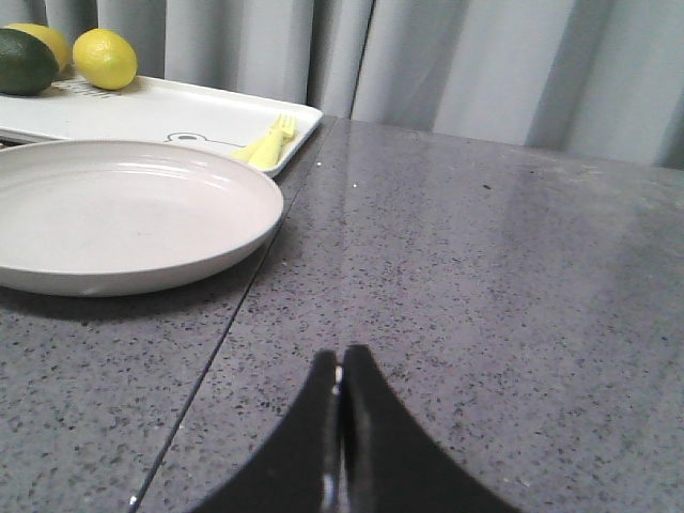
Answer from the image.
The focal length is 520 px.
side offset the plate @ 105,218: left by 0.151 m
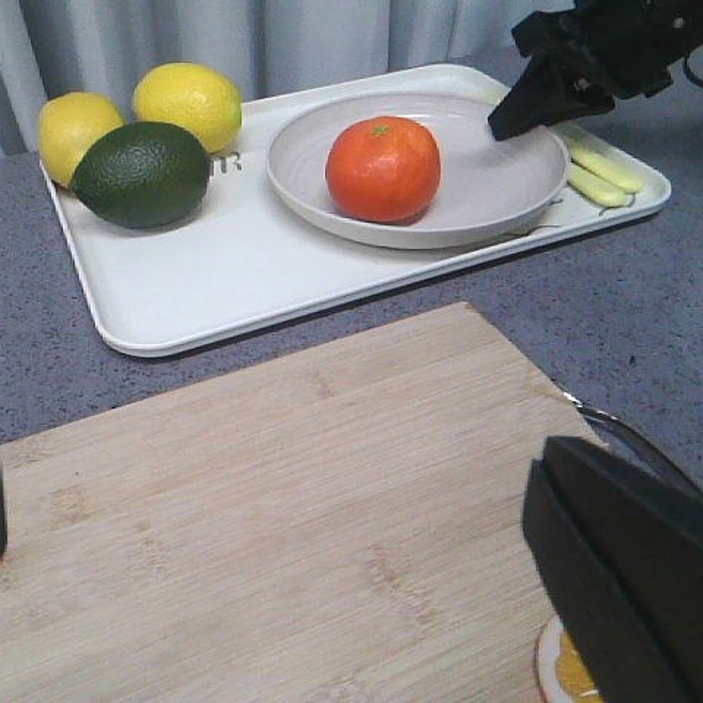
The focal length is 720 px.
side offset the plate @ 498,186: right by 0.166 m
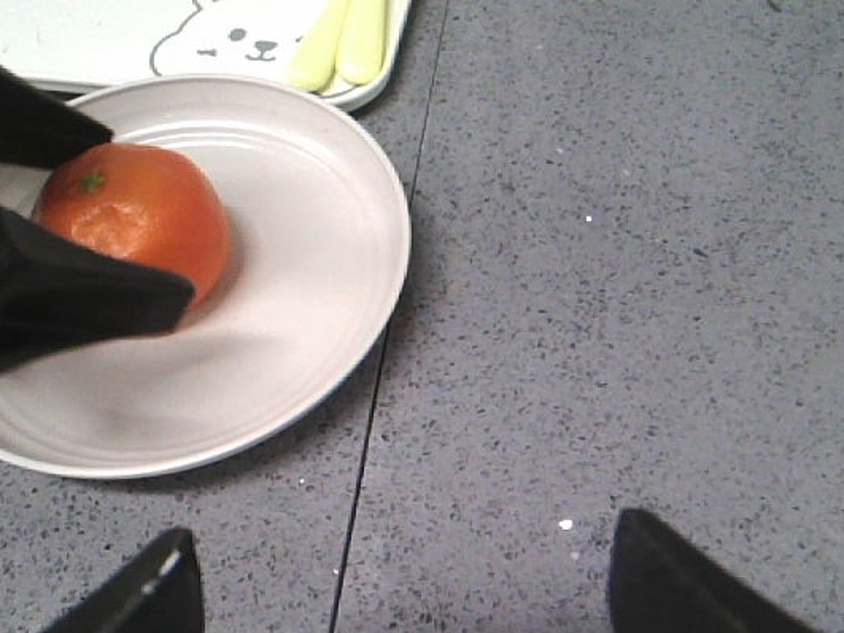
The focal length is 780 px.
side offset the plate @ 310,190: left by 0.040 m
